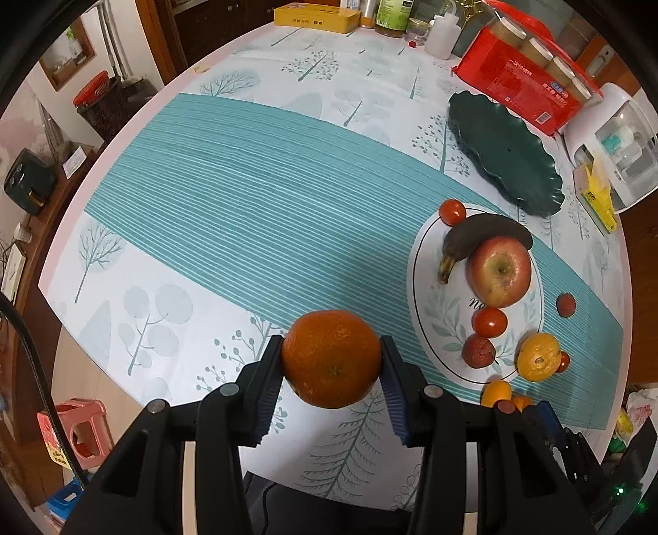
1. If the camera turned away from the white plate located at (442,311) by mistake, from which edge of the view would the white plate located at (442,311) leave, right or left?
right
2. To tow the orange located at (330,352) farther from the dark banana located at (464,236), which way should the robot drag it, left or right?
left
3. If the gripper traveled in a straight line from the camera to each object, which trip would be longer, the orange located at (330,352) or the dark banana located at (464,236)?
the dark banana
